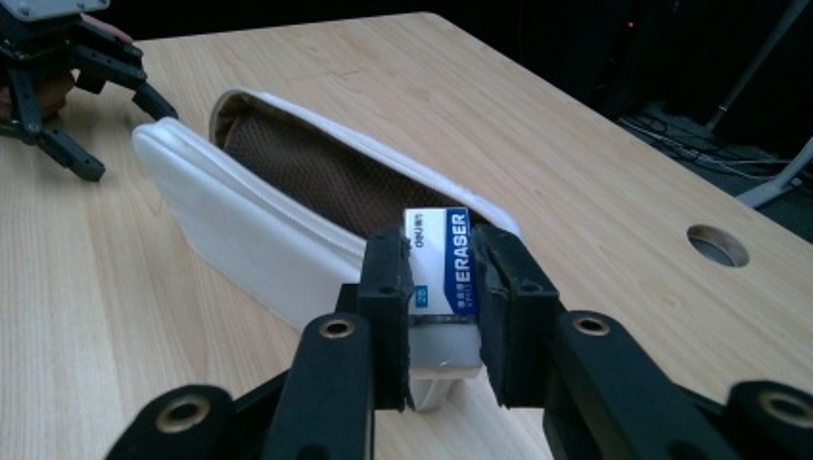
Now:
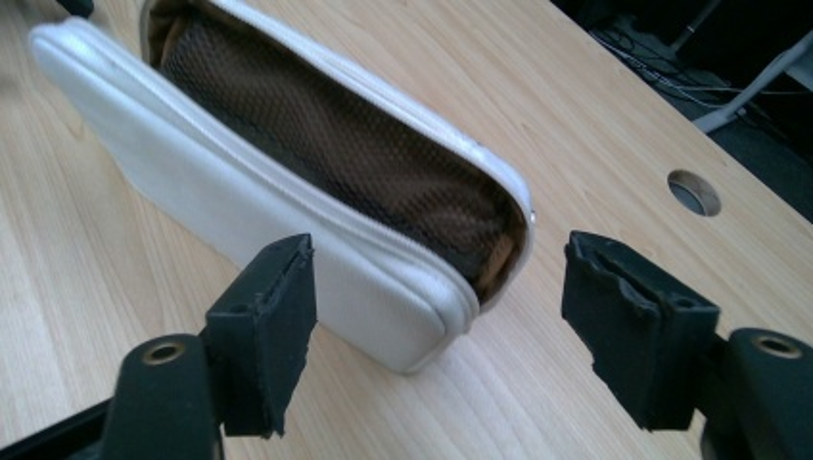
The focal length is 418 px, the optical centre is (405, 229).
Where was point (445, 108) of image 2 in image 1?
[462, 180]
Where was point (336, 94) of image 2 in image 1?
[355, 162]
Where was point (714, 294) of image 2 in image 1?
[749, 342]
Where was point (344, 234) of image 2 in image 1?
[350, 257]
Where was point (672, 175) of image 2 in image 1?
[692, 230]
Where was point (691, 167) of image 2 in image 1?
[712, 222]
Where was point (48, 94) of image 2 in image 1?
[138, 183]
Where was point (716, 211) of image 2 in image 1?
[744, 262]
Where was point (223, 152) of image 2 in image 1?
[260, 199]
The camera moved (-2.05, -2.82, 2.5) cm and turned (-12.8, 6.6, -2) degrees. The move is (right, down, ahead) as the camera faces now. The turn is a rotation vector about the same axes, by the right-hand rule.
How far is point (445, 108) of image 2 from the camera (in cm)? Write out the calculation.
In image 1: (462, 180)
Lens distortion: small
With the camera's turn undone = (462, 180) rotated by (12.8, -6.6, 2) degrees = (418, 83)
Disparity in x = 418 - 445 = -27 px
Pixels from centre = 418 - 405 = 13 px
Depth = (focal length * move right - pixels from centre * move ahead) / disparity = (418 * (-2.05) - 13 * 2.5) / (-27) = (-856.9 - 32.5) / (-27) = -889.4 / (-27) = 32.9 cm
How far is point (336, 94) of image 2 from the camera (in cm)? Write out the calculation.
In image 1: (355, 162)
Lens distortion: small
With the camera's turn undone = (355, 162) rotated by (12.8, -6.6, 2) degrees = (304, 55)
Disparity in y = 55 - 94 = -39 px
Pixels from centre = 55 - 229 = -174 px
Depth = (focal length * move down - pixels from centre * move ahead) / disparity = (418 * (-2.82) - (-174) * 2.5) / (-39) = (-1178.76 - (-435)) / (-39) = -743.76 / (-39) = 19.1 cm
